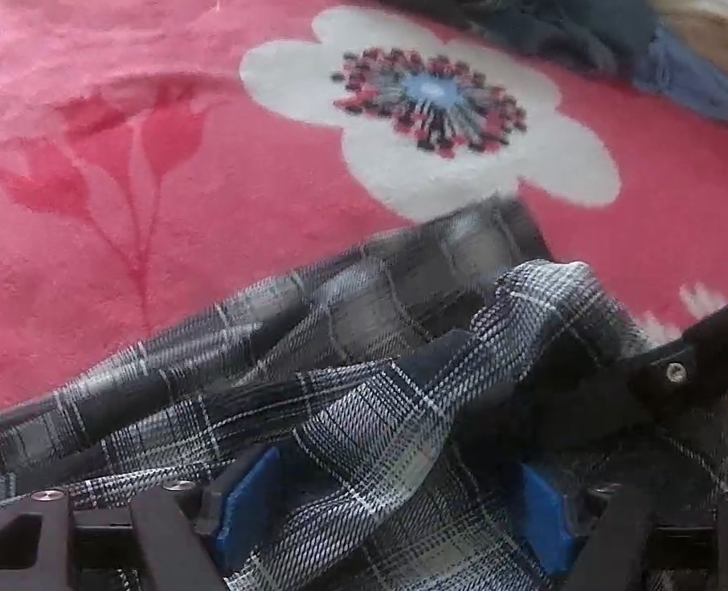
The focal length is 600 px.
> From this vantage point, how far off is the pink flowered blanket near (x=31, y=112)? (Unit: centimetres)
~27.6 cm.
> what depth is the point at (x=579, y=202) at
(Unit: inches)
~12.5 in.
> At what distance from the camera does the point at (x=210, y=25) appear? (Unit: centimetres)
~36.7 cm.
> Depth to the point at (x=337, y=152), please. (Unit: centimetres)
~29.7 cm.
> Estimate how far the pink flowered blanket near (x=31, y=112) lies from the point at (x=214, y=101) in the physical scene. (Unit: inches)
~4.0 in.
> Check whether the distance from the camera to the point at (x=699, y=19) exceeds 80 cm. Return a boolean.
False
